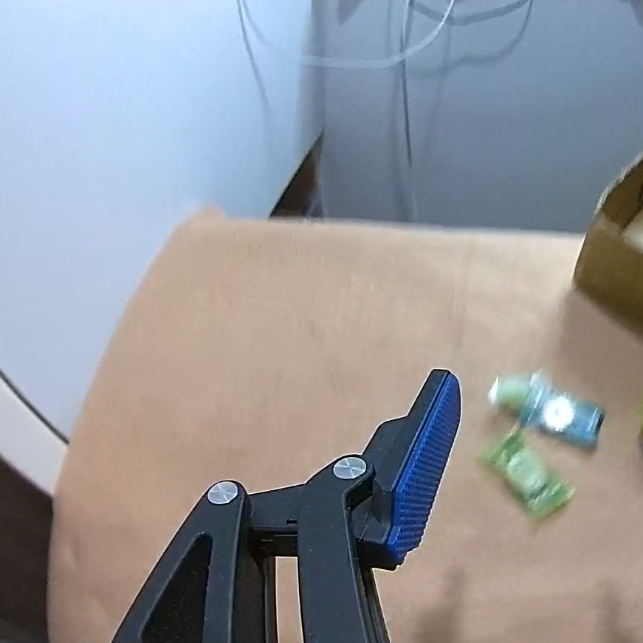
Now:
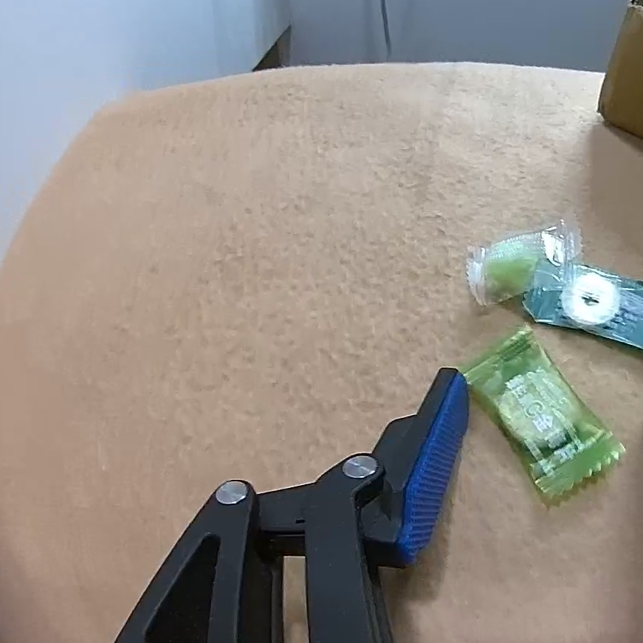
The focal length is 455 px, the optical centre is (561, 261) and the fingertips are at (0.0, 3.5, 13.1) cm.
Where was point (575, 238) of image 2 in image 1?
[551, 377]
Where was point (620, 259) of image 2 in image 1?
[578, 389]
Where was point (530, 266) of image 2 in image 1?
[523, 394]
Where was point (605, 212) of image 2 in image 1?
[572, 357]
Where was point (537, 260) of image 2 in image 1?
[528, 390]
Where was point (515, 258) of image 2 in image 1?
[514, 389]
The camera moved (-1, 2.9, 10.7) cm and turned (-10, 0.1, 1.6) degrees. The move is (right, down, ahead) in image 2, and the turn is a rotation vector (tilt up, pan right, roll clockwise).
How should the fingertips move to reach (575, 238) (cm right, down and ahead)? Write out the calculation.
Match in image 1: (551, 377)
Lens distortion: small
Corrected for the turn = (551, 377) rotated by (10, -0.1, -1.6) degrees = (553, 295)
Disparity in y = 295 - 238 = 57 px
Pixels from centre = 295 - 261 = 34 px
Depth = (focal length * move down - pixels from centre * move ahead) / disparity = (455 * 2.9 - 34 * 10.7) / 57 = (1319.5 - 363.8) / 57 = 955.7 / 57 = 16.8 cm
Right of the camera = (x - centre x) * depth / focal length = (575 - 561) * 16.8 / 455 = 0.5 cm
Down from the camera = (y - centre y) * depth / focal length = (238 - 261) * 16.8 / 455 = -0.8 cm
From the fingertips = (right, down, depth) - fingertips = (0.5, -0.8, 16.8) - (0.0, 3.5, 13.1) = (0.5, -4.3, 3.7) cm
Would the fingertips close on that exact spot? no
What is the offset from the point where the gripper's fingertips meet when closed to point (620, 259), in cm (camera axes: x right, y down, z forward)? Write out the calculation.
Match in image 1: (578, 389)
Lens distortion: too large to triangulate
Estimated depth: about 15.9 cm
Right of the camera = (x - centre x) * depth / focal length = (620 - 561) * 15.9 / 455 = 2.1 cm
Down from the camera = (y - centre y) * depth / focal length = (259 - 261) * 15.9 / 455 = -0.1 cm
From the fingertips = (right, down, depth) - fingertips = (2.1, -0.1, 15.9) - (0.0, 3.5, 13.1) = (2.1, -3.6, 2.8) cm
Would the fingertips close on that exact spot? no
